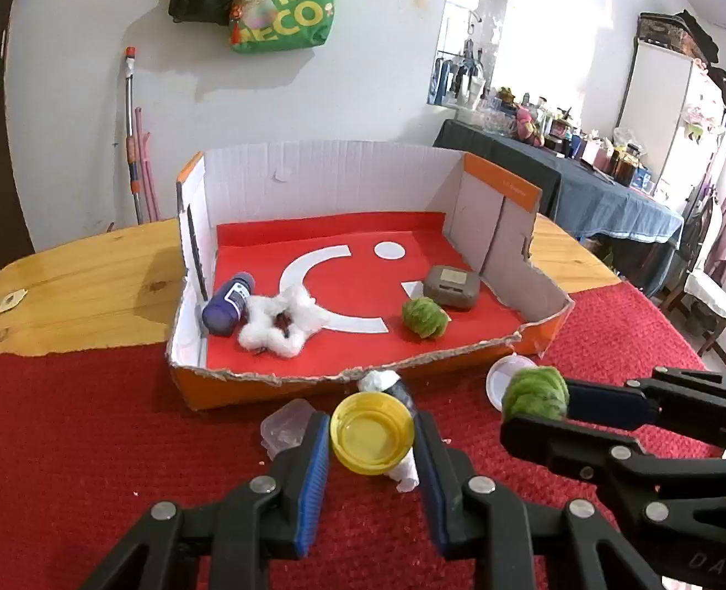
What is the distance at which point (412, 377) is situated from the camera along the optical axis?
216 millimetres

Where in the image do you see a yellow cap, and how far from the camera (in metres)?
(370, 432), 0.114 metres

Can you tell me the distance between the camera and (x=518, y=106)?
119.9 cm

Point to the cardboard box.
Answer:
(348, 384)

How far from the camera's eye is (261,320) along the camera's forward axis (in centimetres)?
23.3

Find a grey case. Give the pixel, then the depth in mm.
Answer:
[451,286], 277 mm

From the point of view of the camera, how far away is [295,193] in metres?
0.331

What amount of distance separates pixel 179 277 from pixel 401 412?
27.8 cm

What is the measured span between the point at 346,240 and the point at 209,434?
9.71 inches

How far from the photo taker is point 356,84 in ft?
3.638

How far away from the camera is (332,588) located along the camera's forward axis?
11.4 cm

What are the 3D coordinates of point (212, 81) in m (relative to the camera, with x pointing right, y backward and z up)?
(-0.525, -0.938, 0.767)

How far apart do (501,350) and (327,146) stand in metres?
0.247

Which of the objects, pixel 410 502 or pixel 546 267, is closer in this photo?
pixel 410 502

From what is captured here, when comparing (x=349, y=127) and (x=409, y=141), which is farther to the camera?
(x=409, y=141)

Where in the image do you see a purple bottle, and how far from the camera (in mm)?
(227, 307), 225 mm

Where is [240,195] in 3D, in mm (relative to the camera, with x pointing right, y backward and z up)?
(-121, -312, 102)

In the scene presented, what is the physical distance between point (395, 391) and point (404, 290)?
0.148 metres

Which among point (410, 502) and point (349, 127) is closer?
point (410, 502)

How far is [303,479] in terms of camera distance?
77 millimetres

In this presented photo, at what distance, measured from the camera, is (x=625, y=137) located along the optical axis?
1.331 meters
